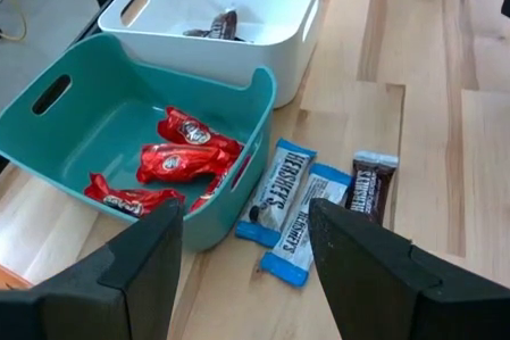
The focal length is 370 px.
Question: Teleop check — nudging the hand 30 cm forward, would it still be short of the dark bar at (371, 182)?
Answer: No

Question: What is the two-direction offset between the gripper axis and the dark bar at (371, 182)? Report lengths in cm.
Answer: Right by 10.6 cm; down by 5.9 cm

